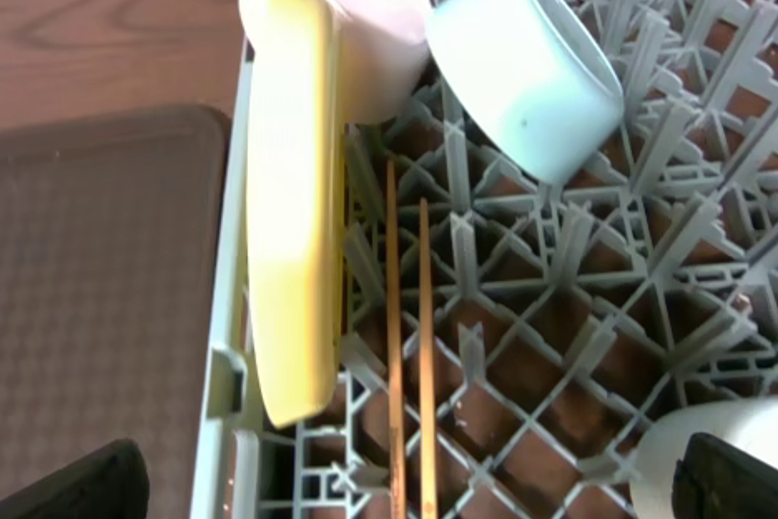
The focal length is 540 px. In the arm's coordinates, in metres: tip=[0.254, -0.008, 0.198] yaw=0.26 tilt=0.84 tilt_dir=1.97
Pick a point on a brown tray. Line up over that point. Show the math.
Brown tray: pixel (47, 223)
Where the gripper would land: (463, 507)
Error right in the image ≈ -0.298 m
Error up in the image ≈ 0.190 m
Image right, in the arm's axes = (cos(yaw), sin(yaw)) = (cos(0.26), sin(0.26)) = (0.966, 0.257)
Image up, in the arm's axes = (-sin(yaw), cos(yaw)) = (-0.257, 0.966)
Move = error right * image right + error up * image up = -0.298 * (0.966, 0.257) + 0.190 * (-0.257, 0.966) = (-0.337, 0.107) m
Goal = tip + move = (0.254, -0.008) + (-0.337, 0.107) = (-0.083, 0.099) m
Distance to move = sqrt((-0.337)^2 + 0.107^2) = 0.354 m
Lined up before moving (within 0.02 m)? 0.354 >= 0.02, so no
